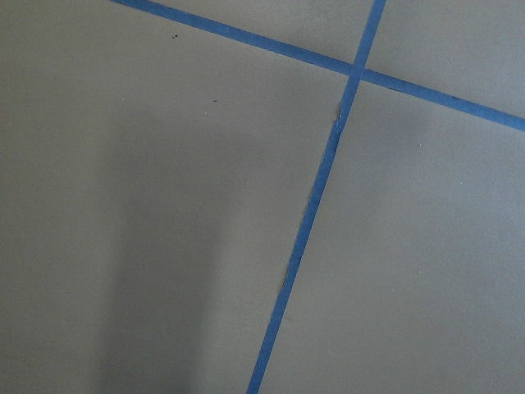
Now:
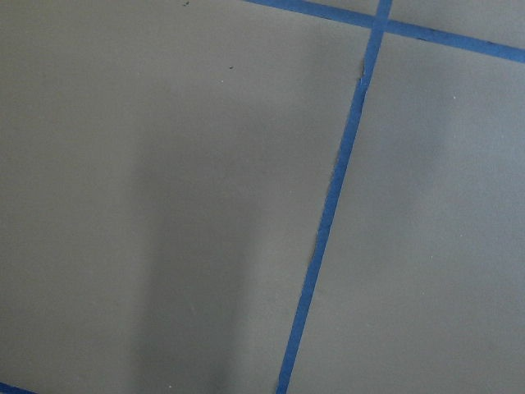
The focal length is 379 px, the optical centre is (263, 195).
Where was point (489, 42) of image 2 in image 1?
[453, 96]
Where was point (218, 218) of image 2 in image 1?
[194, 245]
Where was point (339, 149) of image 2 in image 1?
[313, 185]
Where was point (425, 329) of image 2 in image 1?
[384, 358]
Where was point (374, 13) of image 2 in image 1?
[352, 62]
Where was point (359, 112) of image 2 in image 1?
[334, 151]
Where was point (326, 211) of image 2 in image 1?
[297, 243]
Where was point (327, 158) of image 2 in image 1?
[302, 192]
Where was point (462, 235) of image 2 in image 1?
[421, 272]
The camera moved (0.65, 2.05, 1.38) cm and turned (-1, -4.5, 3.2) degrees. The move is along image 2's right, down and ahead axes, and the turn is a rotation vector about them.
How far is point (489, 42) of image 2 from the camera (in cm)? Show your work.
Match in image 1: (453, 96)
Lens distortion: small
Without the rotation = (453, 96) rotated by (1, 4.5, -3.2) degrees = (487, 73)
Parallax in y = 73 − 42 = 31 px
Pixels from centre = 73 − 195 = -122 px
Depth = (focal length × move down − pixels from centre × move ahead) ÷ parallax = (379 × 2.05 − (-122) × 1.38) ÷ 31 = (776.95 − (-168.36)) ÷ 31 = 945.31 ÷ 31 = 30.5 cm
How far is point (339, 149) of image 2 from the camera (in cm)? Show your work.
Match in image 1: (313, 185)
Lens distortion: small
Without the rotation = (313, 185) rotated by (1, 4.5, -3.2) degrees = (343, 175)
Parallax in y = 175 − 149 = 26 px
Pixels from centre = 175 − 195 = -20 px
Depth = (focal length × move down − pixels from centre × move ahead) ÷ parallax = (379 × 2.05 − (-20) × 1.38) ÷ 26 = (776.95 − (-27.6)) ÷ 26 = 804.55 ÷ 26 = 30.9 cm
